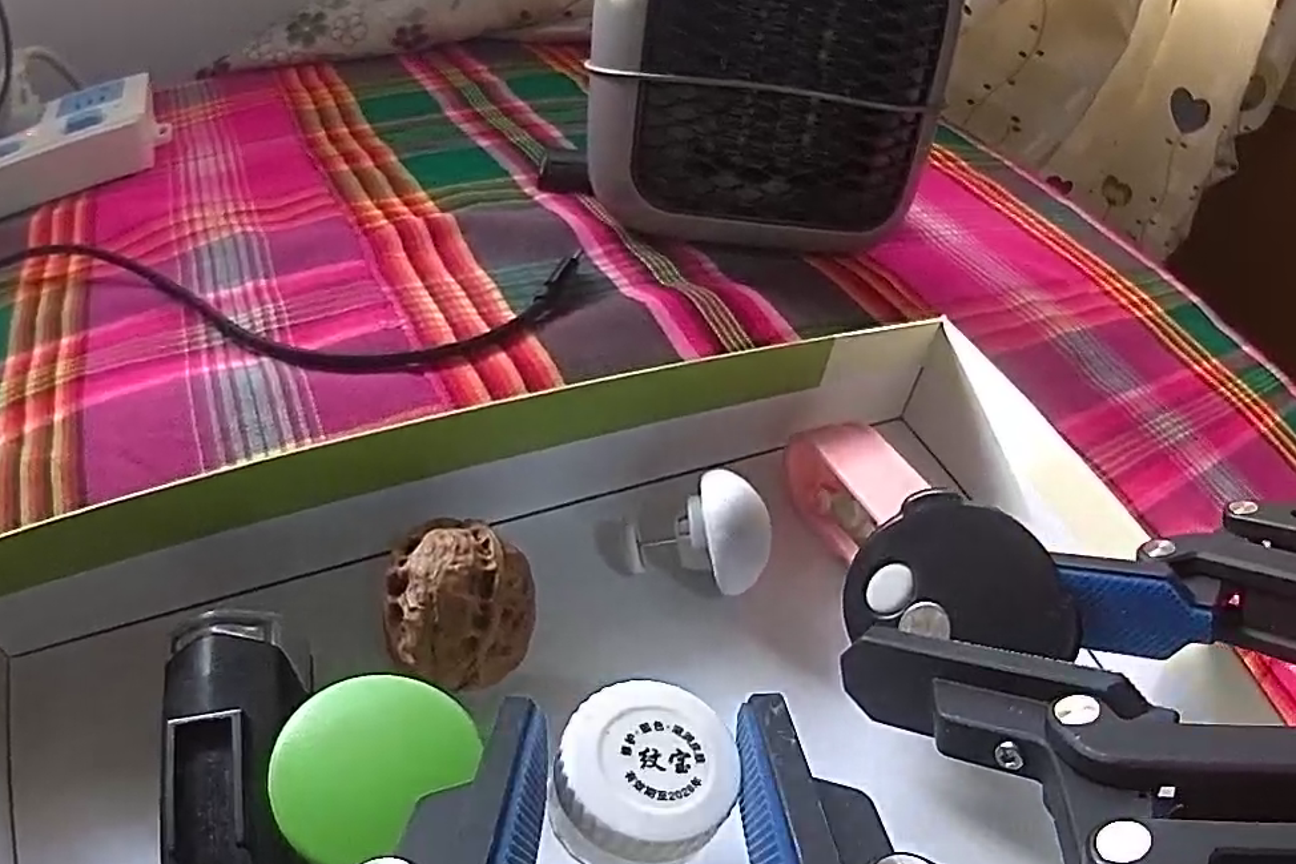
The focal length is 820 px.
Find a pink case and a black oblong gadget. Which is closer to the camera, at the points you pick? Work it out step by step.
Pink case: pixel (849, 491), depth ~ 17.2 cm
Black oblong gadget: pixel (228, 776), depth ~ 11.3 cm
Depths: 11.3 < 17.2
Closer: black oblong gadget
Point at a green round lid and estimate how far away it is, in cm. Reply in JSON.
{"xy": [357, 786], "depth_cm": 10.7}
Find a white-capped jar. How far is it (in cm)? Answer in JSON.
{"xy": [636, 776], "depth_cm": 10.9}
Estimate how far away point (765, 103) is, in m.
0.230
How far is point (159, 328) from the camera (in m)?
0.212
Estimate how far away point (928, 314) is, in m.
0.266
